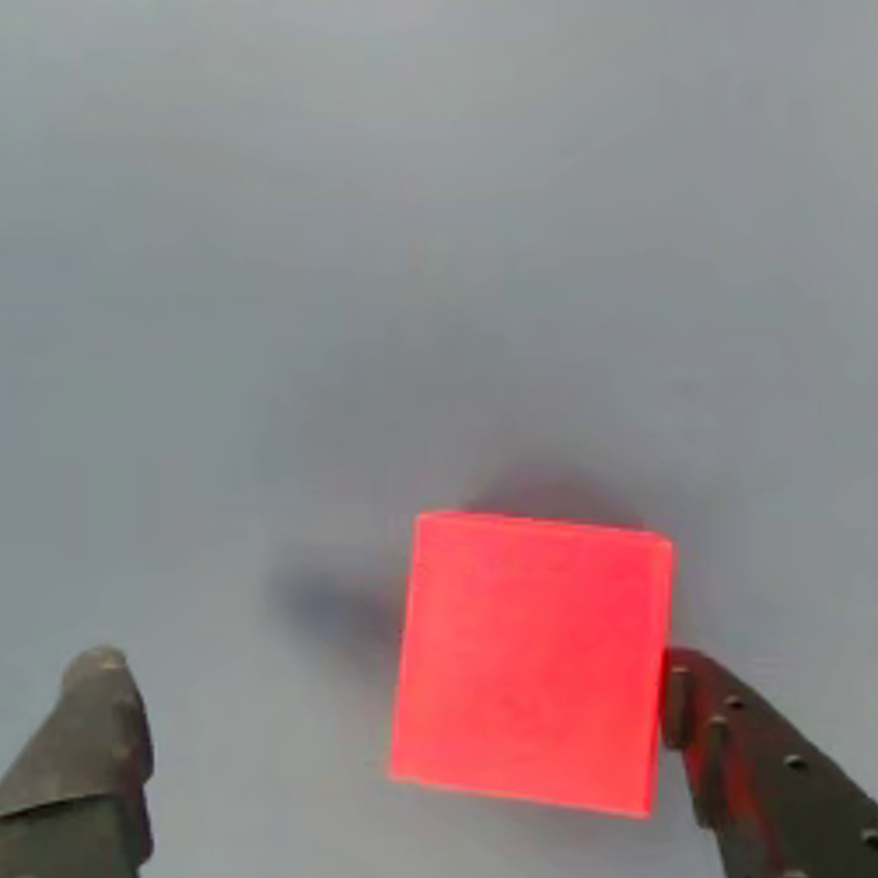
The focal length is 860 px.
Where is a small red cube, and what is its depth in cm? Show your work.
Location: (536, 617)
Edge pixels: (405, 648), (659, 675)
Size in the image = √((659 - 405)² + (675 - 648)²) = 255 px
Physical size ≈ 3.4 cm
Distance = focal length · physical size / size in the image = 860 · 3.4 / 255 = 11.5 cm
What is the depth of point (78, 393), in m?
0.153
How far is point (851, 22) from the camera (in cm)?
15.2
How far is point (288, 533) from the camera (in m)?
0.149
